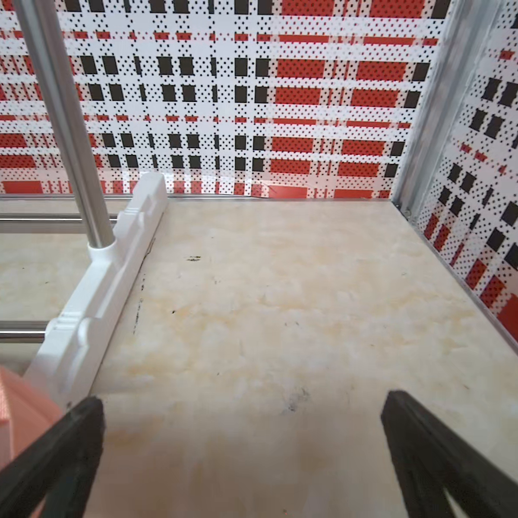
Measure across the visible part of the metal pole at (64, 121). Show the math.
True span ≈ 2.2 cm
Endpoints: (52, 125), (83, 116)
Apparent span = √((83 − 52)² + (125 − 116)²) = 32 px
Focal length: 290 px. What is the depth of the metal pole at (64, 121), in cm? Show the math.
Distance = focal length × true span ÷ apparent span = 290 × 2.2 ÷ 32 = 19.9 cm
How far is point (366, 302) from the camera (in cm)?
30.4
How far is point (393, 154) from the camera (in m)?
0.479
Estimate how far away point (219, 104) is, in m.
0.453
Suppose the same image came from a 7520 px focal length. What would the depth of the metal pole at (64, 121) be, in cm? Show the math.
Distance = focal length × true span ÷ apparent span = 7520 × 2.2 ÷ 32 = 517.0 cm
